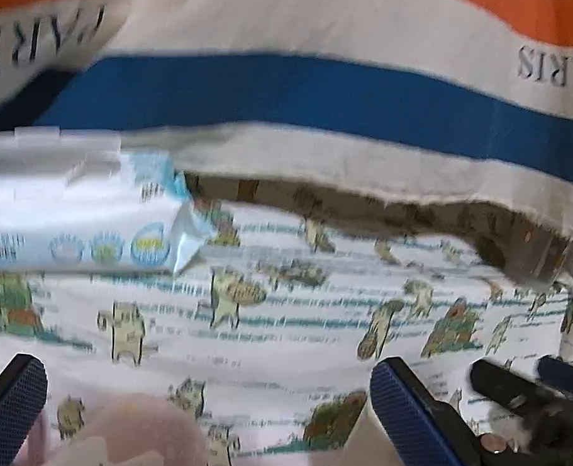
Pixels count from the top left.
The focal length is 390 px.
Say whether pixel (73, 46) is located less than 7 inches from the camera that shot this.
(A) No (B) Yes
(A) No
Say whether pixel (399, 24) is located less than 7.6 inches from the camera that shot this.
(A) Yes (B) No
(B) No
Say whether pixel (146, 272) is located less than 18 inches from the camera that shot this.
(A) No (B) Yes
(B) Yes
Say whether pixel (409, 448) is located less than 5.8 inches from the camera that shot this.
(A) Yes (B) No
(A) Yes
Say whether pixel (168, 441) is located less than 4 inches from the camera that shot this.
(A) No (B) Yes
(A) No
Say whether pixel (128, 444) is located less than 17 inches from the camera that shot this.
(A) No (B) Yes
(B) Yes
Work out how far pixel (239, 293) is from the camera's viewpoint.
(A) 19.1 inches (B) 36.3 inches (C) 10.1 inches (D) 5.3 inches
(C) 10.1 inches
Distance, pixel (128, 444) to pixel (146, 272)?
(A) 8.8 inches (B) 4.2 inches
(B) 4.2 inches
